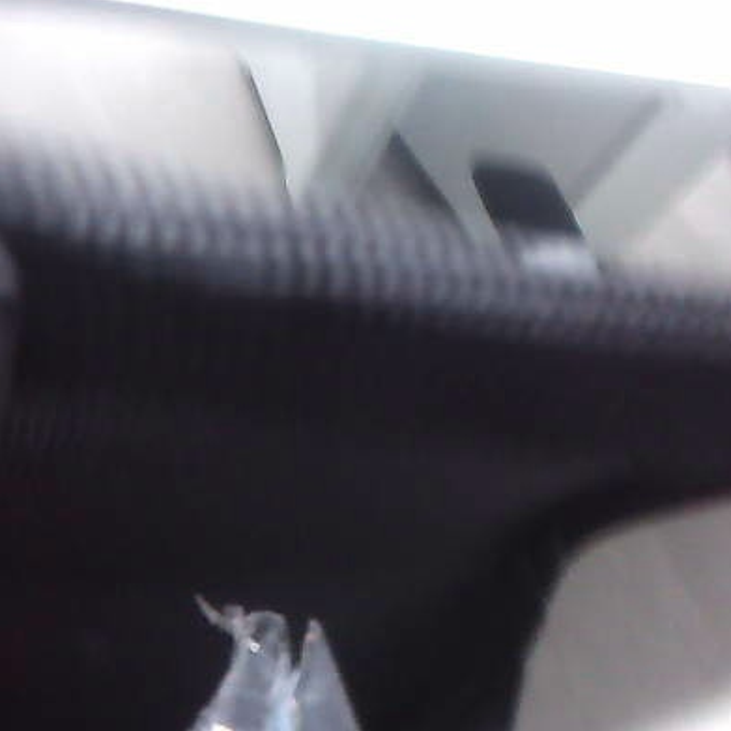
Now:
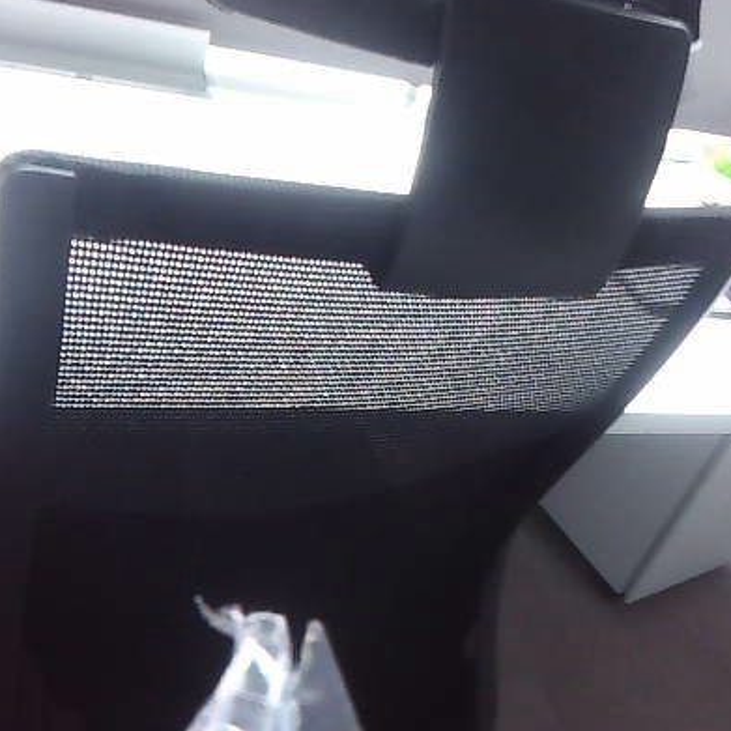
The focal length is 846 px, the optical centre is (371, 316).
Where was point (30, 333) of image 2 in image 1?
out of view
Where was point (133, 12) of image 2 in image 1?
out of view
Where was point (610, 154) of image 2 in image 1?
out of view
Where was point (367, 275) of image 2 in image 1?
out of view
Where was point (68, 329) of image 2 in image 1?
out of view
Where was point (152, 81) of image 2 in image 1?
out of view
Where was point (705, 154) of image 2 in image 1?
out of view
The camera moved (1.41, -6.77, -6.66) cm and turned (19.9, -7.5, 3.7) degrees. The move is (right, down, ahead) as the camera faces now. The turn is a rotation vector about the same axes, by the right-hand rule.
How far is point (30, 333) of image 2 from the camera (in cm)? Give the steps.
In image 1: out of view, so can't triangulate
Depth ≈ 38.9 cm
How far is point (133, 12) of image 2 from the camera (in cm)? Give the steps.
In image 1: out of view, so can't triangulate
Depth ≈ 107.3 cm
